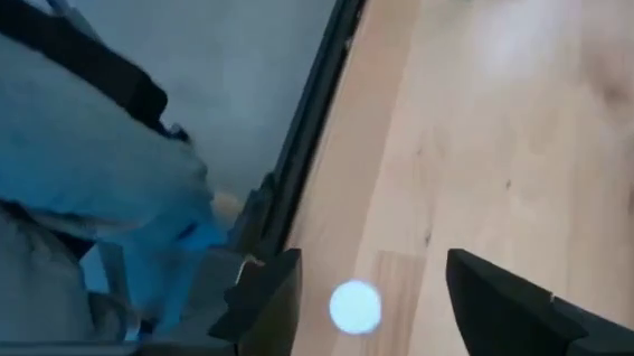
The breadth of the white-capped bottle near (355, 307) is about 3cm.
Along the camera's viewing axis, the white-capped bottle near (355, 307) is 19cm out.
